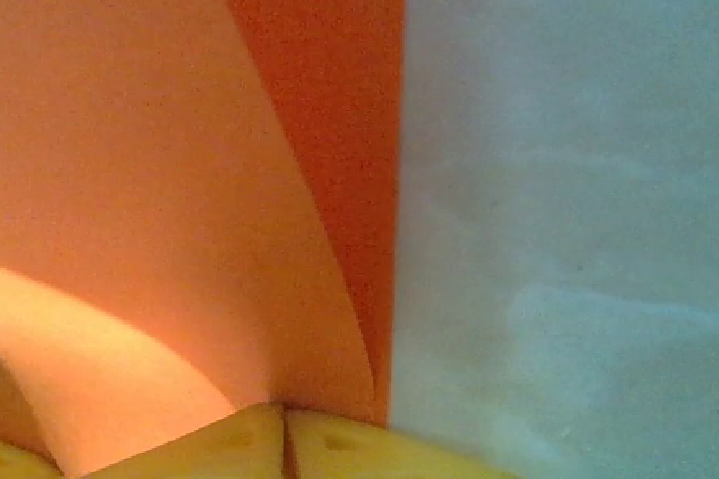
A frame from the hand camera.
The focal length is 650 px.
need to line up on the orange sheet seen at (28,115), how much each way
Use centimetres. Just the number. Count left and up as positive.

3.6, 4.5

How far into the scene is the orange sheet seen at (28,115), counting from the camera, in centimetres? Just the number.

8.5

